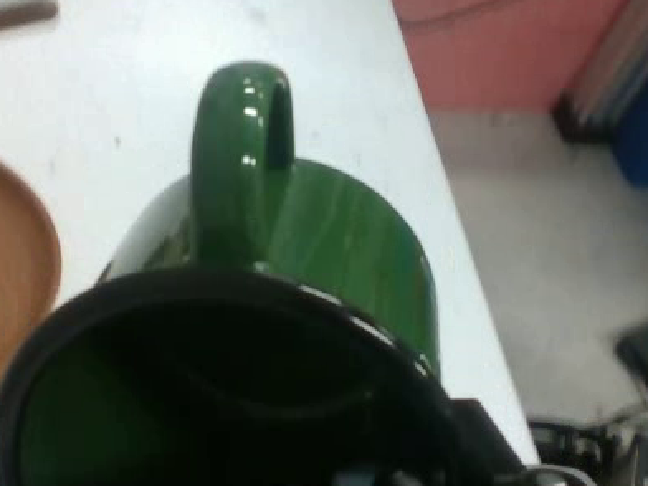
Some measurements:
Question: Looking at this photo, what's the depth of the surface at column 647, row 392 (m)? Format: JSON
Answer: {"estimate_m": 1.26}

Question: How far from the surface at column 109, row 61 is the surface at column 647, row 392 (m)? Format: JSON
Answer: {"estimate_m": 0.93}

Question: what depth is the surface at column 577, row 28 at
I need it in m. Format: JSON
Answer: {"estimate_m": 1.40}

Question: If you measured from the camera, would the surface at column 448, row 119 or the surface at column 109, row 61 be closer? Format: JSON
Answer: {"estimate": "surface at column 109, row 61"}

